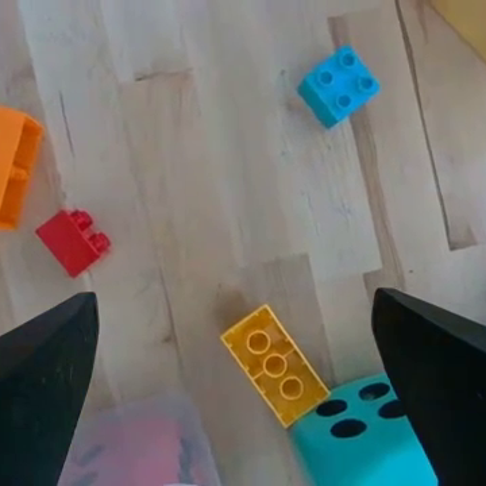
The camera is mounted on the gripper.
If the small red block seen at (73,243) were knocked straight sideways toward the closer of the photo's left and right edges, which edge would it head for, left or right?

Left

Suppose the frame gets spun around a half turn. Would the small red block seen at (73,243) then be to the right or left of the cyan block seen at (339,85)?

Right

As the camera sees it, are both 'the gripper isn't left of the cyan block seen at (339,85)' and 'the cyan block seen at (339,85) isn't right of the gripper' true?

No

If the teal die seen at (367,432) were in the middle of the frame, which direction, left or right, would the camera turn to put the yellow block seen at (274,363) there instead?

Left

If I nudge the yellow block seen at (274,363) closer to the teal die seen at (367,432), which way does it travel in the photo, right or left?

Right

